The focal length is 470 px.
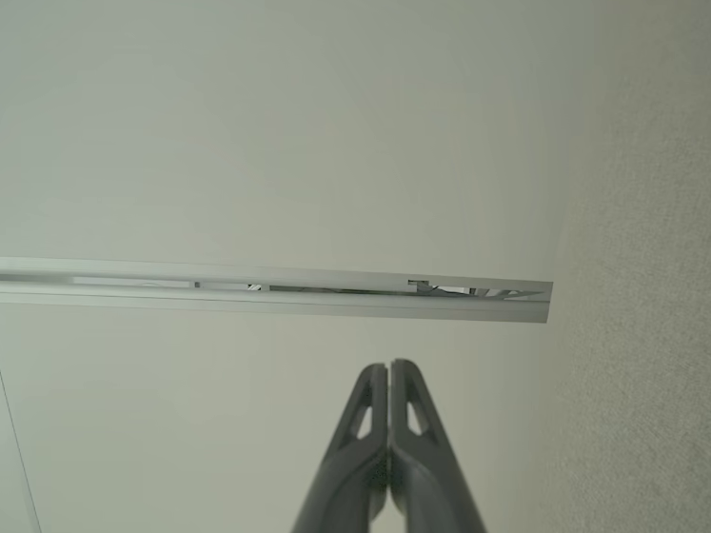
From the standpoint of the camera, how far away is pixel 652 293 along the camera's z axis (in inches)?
10.08

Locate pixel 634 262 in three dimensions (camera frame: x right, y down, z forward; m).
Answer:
(0.172, -0.003, 0.283)

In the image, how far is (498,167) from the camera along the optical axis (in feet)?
2.390

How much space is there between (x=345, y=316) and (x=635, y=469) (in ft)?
1.877

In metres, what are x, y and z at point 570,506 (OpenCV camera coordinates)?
(0.160, 0.178, 0.320)

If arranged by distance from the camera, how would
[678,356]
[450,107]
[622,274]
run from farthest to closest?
[450,107] > [622,274] > [678,356]

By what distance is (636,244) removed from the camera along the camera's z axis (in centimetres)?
28.4

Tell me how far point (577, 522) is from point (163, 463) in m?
0.756

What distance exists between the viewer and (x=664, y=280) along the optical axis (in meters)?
0.245

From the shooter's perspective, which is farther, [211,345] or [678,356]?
[211,345]

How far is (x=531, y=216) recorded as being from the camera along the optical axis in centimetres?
73.4

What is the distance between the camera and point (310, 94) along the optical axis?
2.431 feet

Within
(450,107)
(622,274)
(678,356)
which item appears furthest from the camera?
(450,107)

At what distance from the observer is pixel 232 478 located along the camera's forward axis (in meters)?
0.827

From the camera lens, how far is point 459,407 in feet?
2.551

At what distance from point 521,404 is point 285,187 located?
0.528 metres

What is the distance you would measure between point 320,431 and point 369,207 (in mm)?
390

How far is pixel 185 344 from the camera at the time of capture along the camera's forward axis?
2.653 ft

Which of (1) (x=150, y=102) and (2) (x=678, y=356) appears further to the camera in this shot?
(1) (x=150, y=102)

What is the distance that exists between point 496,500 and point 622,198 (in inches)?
26.21

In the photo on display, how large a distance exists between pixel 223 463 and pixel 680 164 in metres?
0.820

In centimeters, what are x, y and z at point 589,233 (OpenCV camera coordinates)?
(18.4, -2.6, 36.7)
